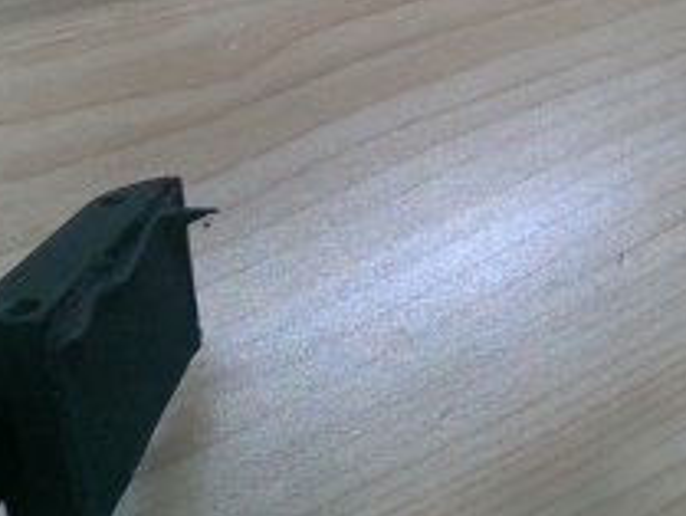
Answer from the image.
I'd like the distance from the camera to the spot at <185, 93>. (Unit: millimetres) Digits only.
148
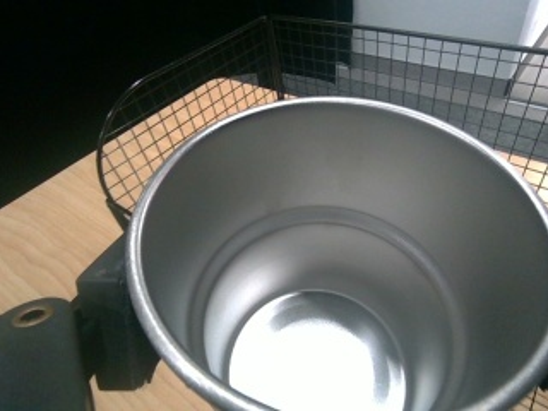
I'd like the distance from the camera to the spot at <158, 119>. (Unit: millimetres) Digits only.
582
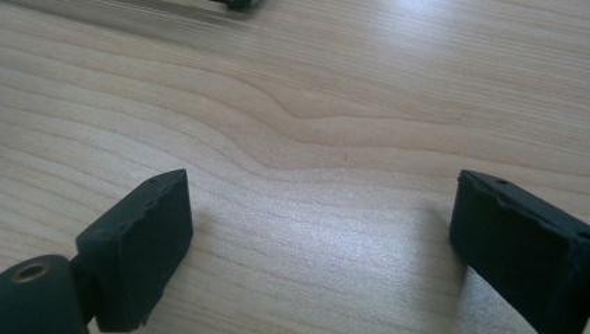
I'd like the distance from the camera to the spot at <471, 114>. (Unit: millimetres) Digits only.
123
